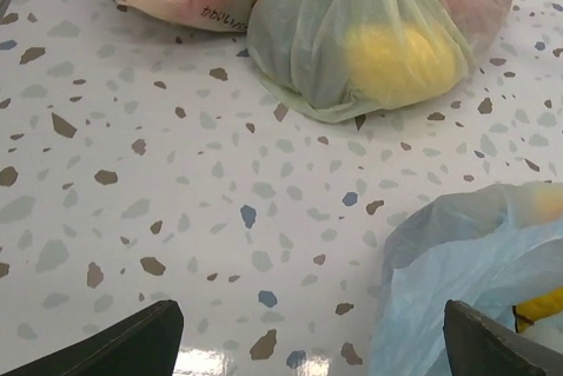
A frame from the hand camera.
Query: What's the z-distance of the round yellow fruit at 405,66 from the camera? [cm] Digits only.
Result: 37.0
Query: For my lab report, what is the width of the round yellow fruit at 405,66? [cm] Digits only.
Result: 6.5
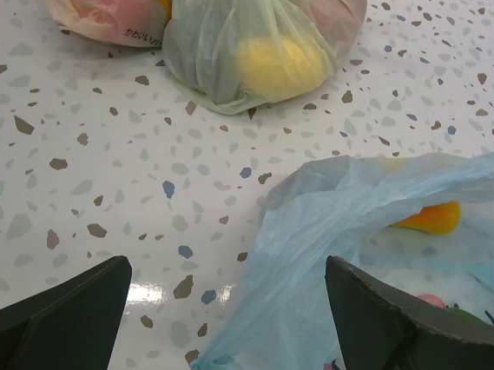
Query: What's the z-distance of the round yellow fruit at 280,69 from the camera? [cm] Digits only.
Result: 35.2
